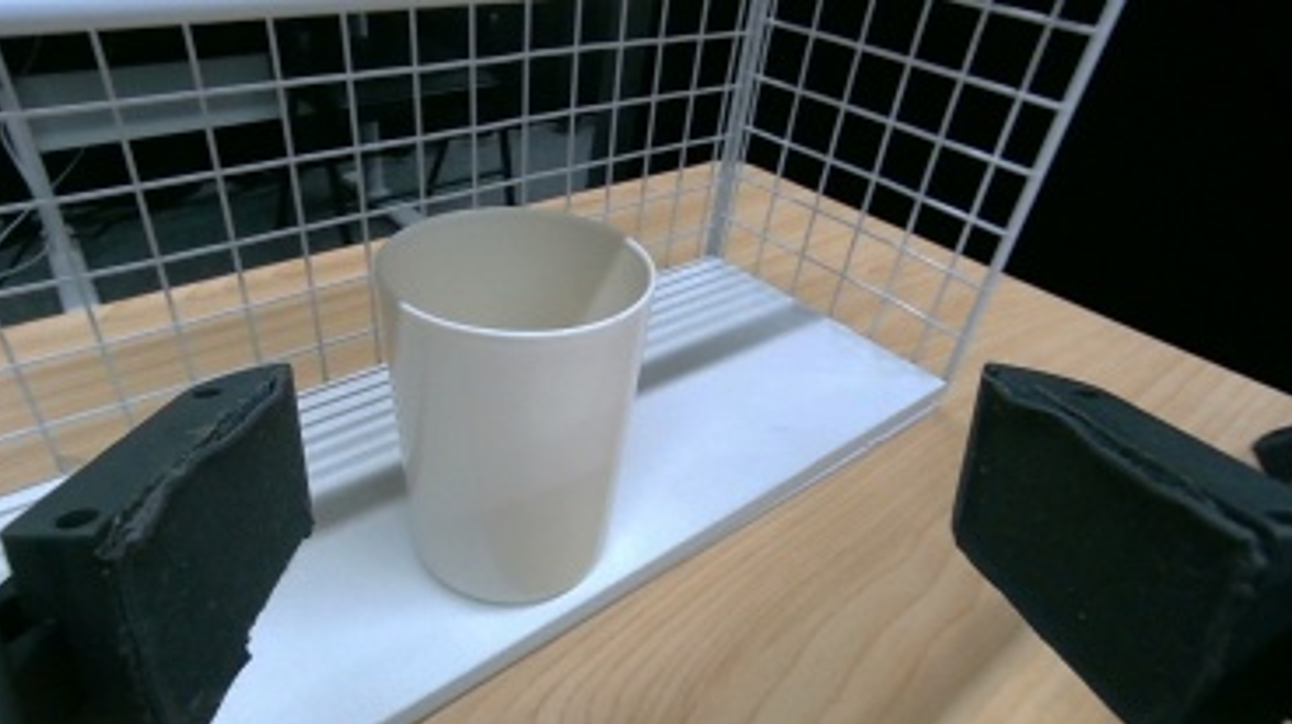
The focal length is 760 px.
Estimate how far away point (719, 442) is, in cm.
30.9
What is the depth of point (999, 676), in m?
0.252
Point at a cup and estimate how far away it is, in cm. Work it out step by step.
Pixel: (512, 288)
Endpoints: (512, 208), (512, 599)
Size in pixels = 599 - 208 = 391 px
True size ≈ 11.7 cm
Distance from the camera = focal length × true size / size in pixels = 760 × 11.7 / 391 = 22.7 cm
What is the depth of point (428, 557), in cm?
23.7
